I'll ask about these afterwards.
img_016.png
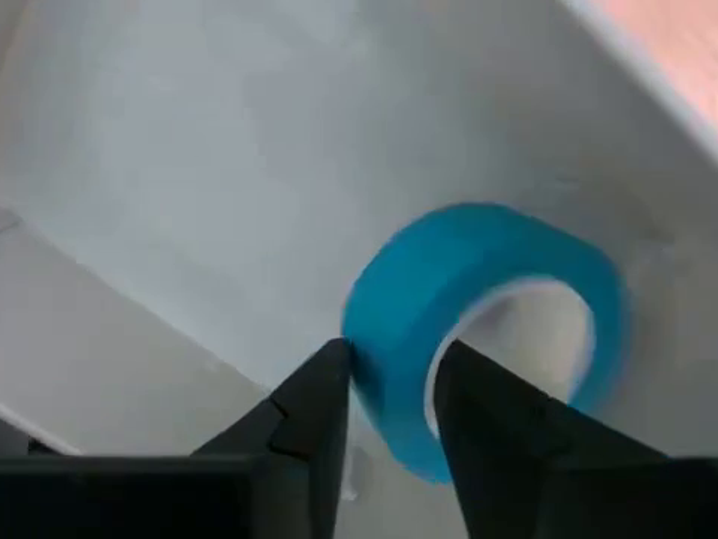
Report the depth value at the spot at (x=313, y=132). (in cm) 13.7
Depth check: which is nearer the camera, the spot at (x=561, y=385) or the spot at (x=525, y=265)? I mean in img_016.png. spot at (x=525, y=265)
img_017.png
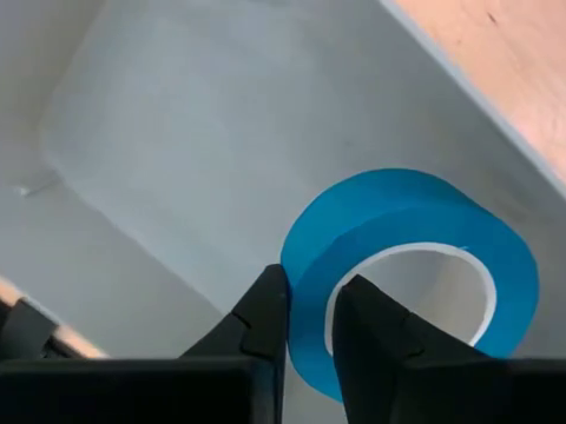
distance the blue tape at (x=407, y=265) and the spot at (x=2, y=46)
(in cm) 16.1
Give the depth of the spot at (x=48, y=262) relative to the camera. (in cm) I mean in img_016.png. 15.2
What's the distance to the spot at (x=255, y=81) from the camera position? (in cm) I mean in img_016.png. 13.2
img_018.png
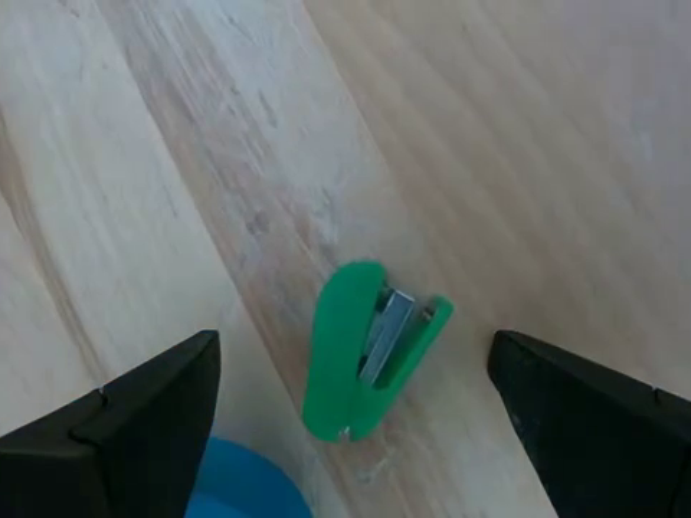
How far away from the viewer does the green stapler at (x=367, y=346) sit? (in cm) 9.8
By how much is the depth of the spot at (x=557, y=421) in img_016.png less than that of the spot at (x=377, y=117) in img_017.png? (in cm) 7.9
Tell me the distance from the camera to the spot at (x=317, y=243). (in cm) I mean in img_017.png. 9.1
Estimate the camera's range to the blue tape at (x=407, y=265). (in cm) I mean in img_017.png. 15.1
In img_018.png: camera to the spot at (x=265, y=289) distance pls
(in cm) 10.6
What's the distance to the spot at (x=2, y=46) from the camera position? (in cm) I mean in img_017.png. 11.7
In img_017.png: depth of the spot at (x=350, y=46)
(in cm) 13.7
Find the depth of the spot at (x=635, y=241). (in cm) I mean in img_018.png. 10.1
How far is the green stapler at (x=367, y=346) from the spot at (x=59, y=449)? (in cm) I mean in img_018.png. 6.0
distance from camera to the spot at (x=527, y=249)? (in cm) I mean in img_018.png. 10.2
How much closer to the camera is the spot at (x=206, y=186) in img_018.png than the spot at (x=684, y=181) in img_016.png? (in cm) 2.7
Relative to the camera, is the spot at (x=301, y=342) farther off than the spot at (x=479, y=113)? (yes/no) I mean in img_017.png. No.
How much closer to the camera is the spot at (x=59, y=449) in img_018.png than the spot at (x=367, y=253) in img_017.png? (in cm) 3.6
